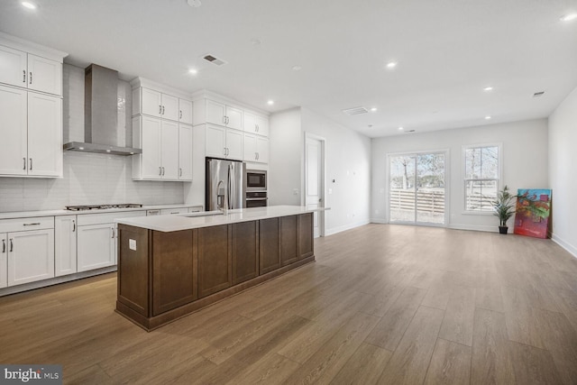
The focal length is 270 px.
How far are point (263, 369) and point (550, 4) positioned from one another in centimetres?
406

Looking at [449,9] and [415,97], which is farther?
[415,97]

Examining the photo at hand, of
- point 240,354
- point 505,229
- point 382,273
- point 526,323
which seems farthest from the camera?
point 505,229

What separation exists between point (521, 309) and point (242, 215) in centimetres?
305

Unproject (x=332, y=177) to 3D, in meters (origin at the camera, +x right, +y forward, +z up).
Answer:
(1.14, 7.14, 0.40)

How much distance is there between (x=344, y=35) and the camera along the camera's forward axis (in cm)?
318

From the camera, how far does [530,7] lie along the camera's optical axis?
2.66 m

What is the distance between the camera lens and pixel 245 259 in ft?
10.8

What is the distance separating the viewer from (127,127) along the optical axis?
461cm

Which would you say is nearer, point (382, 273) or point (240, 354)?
point (240, 354)

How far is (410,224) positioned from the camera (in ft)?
28.7

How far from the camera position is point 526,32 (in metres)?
3.09

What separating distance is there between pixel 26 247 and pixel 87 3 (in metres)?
2.77

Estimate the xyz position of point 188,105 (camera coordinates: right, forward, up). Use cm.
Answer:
(-187, 516, 164)

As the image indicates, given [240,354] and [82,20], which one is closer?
[240,354]

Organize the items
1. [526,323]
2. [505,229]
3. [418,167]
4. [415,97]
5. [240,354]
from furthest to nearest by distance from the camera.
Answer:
[418,167] > [505,229] > [415,97] > [526,323] > [240,354]

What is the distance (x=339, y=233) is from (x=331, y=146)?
2.28 metres

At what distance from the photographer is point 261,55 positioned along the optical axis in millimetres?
3695

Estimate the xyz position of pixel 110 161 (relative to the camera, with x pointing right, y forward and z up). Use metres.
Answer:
(-2.88, 4.45, 0.50)

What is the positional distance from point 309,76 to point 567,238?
19.1 feet

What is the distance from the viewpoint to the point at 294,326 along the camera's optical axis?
7.88 ft

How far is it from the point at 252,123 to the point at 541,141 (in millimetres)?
7218

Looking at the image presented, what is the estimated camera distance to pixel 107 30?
3105mm
